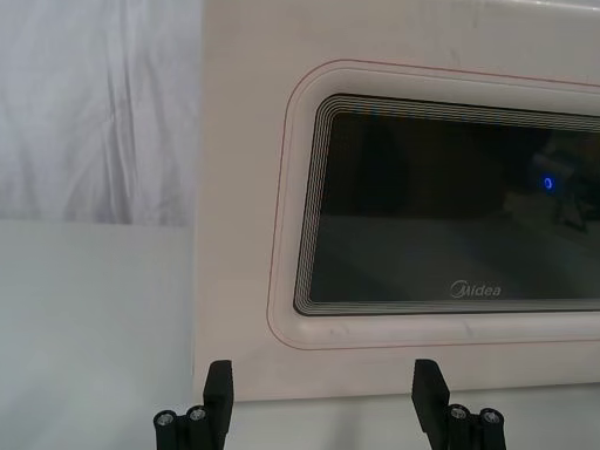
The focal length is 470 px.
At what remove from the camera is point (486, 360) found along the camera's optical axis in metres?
0.299

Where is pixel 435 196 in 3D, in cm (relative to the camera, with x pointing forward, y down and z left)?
(24.8, -1.5, -7.2)

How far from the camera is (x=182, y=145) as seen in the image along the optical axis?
22.13 inches

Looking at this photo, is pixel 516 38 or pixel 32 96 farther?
pixel 32 96

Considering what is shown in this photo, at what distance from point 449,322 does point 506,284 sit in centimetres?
4.3

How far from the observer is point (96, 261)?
1.451ft

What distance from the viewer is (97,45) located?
0.506 m

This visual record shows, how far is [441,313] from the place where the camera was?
28.5 centimetres

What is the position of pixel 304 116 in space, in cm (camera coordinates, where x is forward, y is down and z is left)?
(21.0, -4.9, -0.2)

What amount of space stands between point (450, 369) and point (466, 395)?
0.037 meters

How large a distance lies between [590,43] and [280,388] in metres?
0.245

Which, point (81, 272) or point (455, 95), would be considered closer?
point (455, 95)

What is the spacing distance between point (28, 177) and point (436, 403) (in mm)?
548

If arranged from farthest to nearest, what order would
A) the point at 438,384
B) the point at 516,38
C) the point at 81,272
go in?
the point at 81,272 → the point at 516,38 → the point at 438,384

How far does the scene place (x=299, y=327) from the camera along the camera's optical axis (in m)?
0.262

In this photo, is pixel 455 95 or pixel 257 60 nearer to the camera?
pixel 257 60

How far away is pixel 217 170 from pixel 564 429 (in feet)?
0.905

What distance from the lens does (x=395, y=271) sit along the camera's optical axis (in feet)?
0.868

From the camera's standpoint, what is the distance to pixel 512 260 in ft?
0.916

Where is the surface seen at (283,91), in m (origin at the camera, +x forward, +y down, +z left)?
(0.204, -0.059, 0.007)

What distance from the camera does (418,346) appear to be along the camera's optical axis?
28.2cm

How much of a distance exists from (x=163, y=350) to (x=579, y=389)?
302 millimetres

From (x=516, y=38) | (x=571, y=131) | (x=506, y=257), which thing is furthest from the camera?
(x=506, y=257)
